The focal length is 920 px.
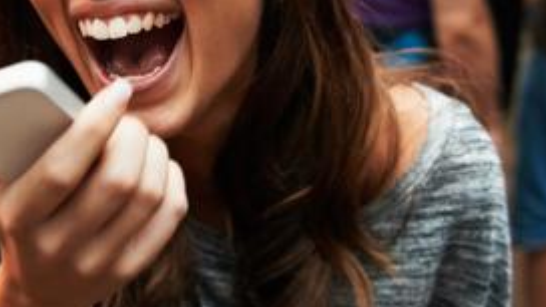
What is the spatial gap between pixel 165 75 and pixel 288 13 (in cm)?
26

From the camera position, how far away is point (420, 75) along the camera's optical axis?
147 cm

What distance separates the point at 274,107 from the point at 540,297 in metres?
1.88

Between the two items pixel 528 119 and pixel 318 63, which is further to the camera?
pixel 528 119

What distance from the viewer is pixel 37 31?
1231 millimetres

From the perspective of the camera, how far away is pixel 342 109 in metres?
1.26

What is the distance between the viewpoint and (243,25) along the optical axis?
1.09m

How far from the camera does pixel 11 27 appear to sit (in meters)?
1.22

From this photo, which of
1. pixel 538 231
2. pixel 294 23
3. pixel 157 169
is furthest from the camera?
pixel 538 231

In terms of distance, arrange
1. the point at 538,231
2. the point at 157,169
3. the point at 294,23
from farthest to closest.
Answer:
the point at 538,231, the point at 294,23, the point at 157,169

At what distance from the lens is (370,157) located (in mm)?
1253

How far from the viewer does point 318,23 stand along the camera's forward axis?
127 cm

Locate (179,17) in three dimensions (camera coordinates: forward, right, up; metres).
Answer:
(1.04, -0.11, 0.16)

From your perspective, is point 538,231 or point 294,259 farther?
point 538,231

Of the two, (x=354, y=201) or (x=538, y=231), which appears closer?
(x=354, y=201)

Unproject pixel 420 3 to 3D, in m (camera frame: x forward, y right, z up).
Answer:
(2.56, 0.40, 0.42)

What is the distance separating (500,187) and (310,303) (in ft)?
1.06

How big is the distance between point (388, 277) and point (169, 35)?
0.45 meters

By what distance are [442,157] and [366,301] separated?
0.72ft

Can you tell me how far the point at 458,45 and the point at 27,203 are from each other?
79.0 inches

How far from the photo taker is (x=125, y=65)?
41.6 inches

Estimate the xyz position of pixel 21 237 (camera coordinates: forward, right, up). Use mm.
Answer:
(699, -193, -65)

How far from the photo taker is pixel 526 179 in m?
2.82
